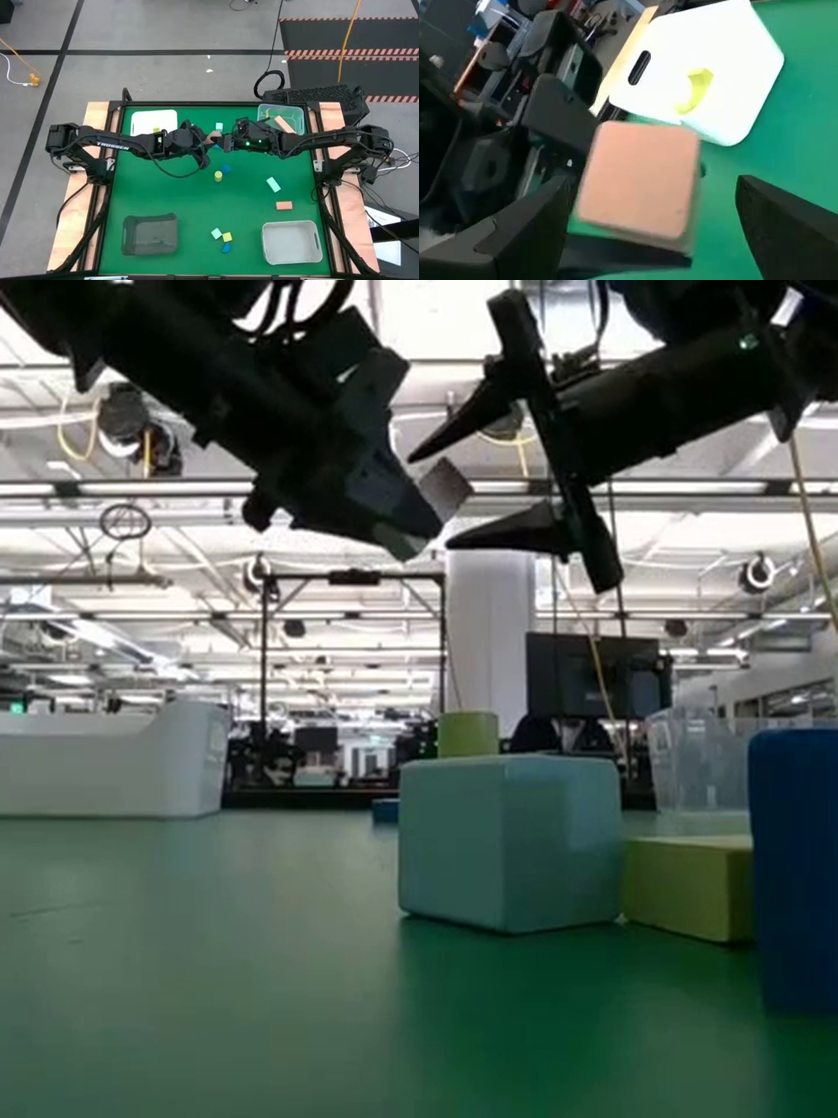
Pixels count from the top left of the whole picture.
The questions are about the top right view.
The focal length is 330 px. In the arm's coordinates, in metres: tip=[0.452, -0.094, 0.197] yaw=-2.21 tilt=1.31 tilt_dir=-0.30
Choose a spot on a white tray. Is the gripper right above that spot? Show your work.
White tray: at (730, 59)
Where the gripper would land: (650, 187)
Error right in the picture ~ -0.005 m (measured parallel to the ground, though from here the point appears right of the landing spot)
Error up in the picture ~ 0.212 m
Picture right, in the arm's axes = (cos(yaw), sin(yaw)) = (cos(-2.21), sin(-2.21)) = (-0.597, -0.803)
Picture up, in the arm's axes = (-sin(yaw), cos(yaw)) = (0.803, -0.597)
Move = error right * picture right + error up * picture up = -0.005 * (-0.597, -0.803) + 0.212 * (0.803, -0.597) = (0.173, -0.123) m
New position = tip + move = (0.452, -0.094) + (0.173, -0.123) = (0.625, -0.217) m
Length of the move = sqrt(0.173**2 + (-0.123)**2) = 0.212 m
Lined up (within 0.02 m)? 0.212 >= 0.02, so no
